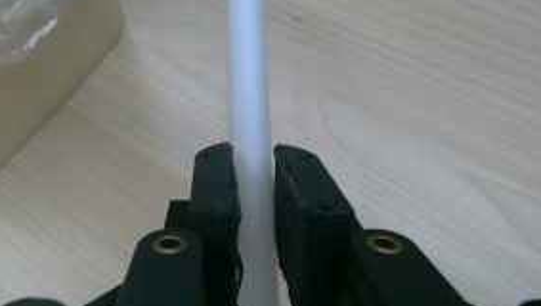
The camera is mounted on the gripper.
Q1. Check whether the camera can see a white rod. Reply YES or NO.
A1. YES

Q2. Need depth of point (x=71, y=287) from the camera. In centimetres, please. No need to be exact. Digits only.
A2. 16

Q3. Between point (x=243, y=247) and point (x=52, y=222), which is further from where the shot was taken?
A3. point (x=52, y=222)

